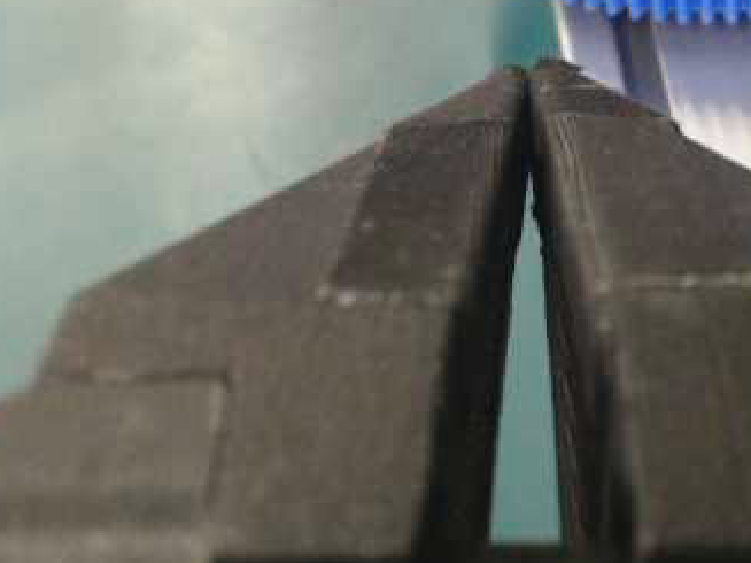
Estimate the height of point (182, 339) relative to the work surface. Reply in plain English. Its height is 190 mm.
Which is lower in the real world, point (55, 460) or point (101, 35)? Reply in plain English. It's point (101, 35).
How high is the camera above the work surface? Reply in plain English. The camera is at 248 mm.
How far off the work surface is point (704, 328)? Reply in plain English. Its height is 187 mm.
